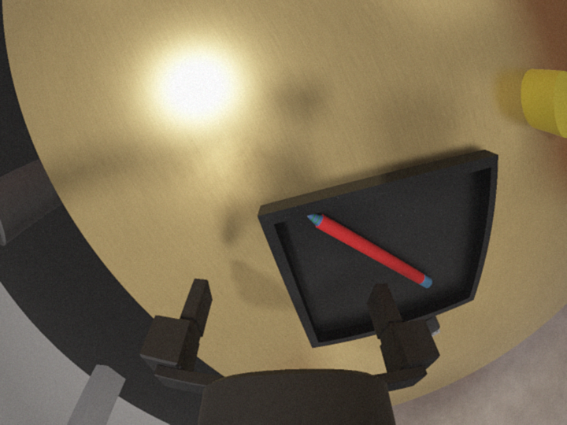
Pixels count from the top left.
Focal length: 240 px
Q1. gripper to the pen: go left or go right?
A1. Right.

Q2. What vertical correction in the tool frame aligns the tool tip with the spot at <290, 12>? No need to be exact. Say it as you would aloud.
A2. Up by fifteen centimetres.

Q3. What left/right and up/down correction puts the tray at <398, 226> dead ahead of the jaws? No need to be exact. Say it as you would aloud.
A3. Right by seven centimetres and up by three centimetres.

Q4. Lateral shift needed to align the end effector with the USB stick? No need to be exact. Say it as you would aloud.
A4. Right by fourteen centimetres.

